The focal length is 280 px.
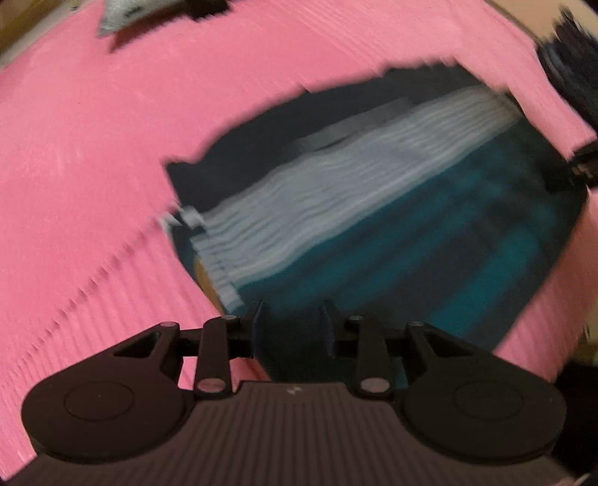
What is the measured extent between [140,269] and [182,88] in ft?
0.81

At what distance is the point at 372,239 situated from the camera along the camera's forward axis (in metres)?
0.21

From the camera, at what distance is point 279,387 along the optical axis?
0.214 feet

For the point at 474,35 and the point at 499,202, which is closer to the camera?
the point at 499,202

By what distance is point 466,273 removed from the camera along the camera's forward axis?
0.653 feet

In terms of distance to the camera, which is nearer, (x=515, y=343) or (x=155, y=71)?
(x=515, y=343)

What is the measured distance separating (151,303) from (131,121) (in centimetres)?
23.9

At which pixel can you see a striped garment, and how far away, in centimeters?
[373,209], 21.7 centimeters

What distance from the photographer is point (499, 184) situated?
0.23m

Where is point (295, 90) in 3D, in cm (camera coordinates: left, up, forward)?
(0.1, 18.8, 30.6)

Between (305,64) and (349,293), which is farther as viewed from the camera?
(305,64)

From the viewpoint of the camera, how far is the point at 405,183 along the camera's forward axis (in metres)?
0.23

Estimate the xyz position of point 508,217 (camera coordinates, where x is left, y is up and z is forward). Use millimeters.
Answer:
(-209, 26, 216)

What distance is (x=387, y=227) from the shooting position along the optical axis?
0.698ft

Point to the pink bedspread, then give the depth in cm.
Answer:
(93, 149), 26.6 cm

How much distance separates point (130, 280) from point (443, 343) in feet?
0.77

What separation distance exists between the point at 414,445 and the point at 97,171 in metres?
0.36

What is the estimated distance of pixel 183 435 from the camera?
0.05m

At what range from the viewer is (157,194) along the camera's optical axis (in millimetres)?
249
